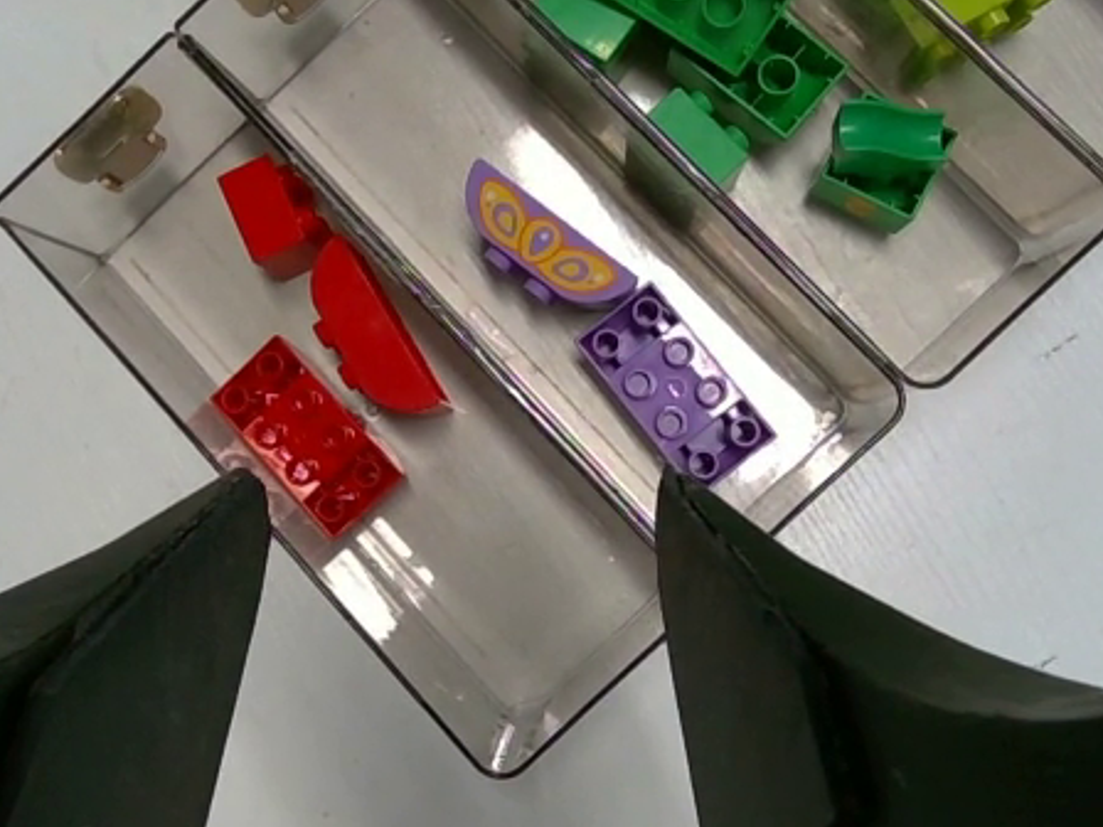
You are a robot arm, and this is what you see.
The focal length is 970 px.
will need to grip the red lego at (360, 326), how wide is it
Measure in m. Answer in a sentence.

The span of the red lego at (360, 326) from edge to edge is 0.022 m.

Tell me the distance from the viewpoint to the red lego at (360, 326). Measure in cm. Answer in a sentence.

The depth of the red lego at (360, 326) is 30.5 cm.

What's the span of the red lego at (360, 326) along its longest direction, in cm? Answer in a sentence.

The real-world length of the red lego at (360, 326) comes to approximately 5.7 cm.

